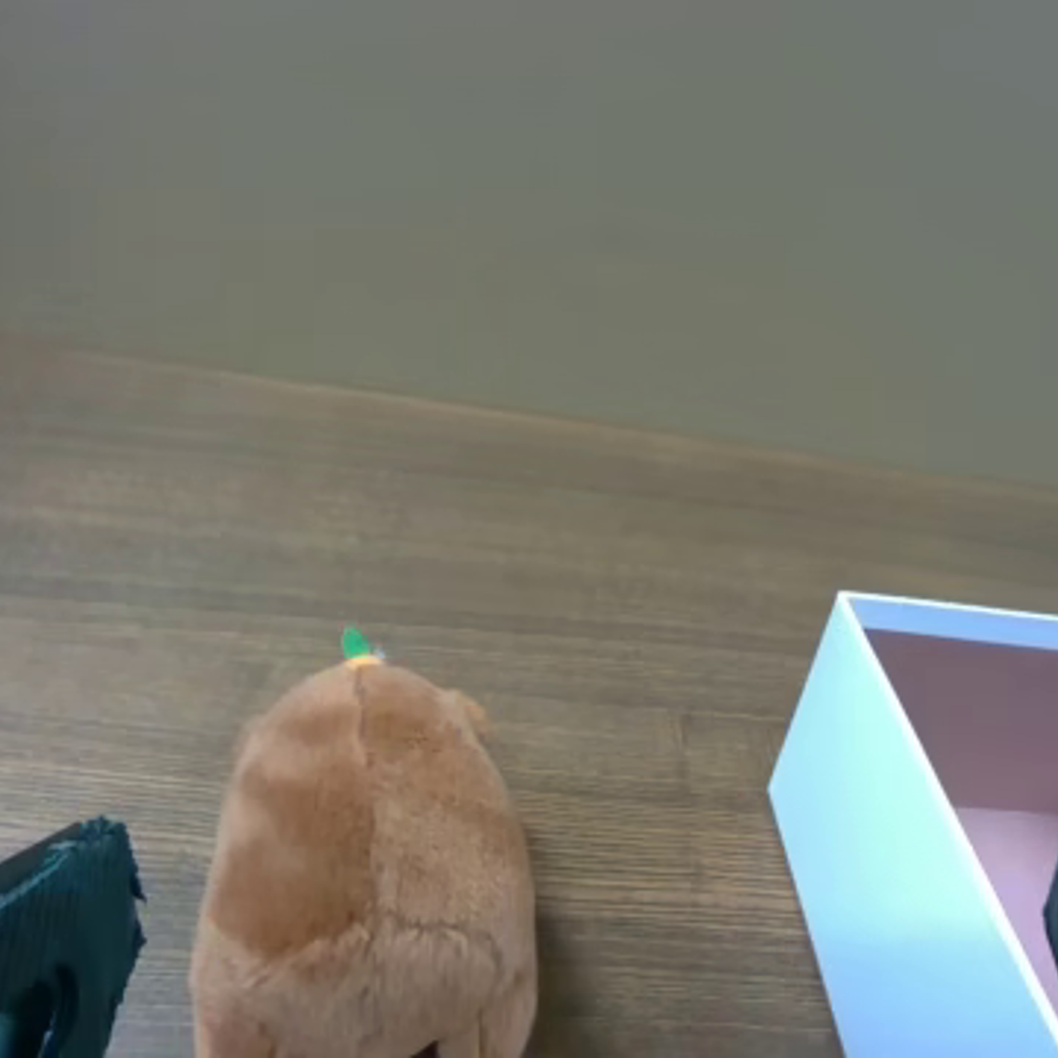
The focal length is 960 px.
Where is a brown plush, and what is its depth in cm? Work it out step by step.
Location: (365, 953)
Opposite edges: (216, 858), (527, 858)
Size in pixels = 527 − 216 = 311 px
Physical size ≈ 7.1 cm
Depth = focal length × physical size / size in pixels = 960 × 7.1 / 311 = 21.9 cm
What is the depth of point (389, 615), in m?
0.413
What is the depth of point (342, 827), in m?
0.211
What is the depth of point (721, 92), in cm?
53.1
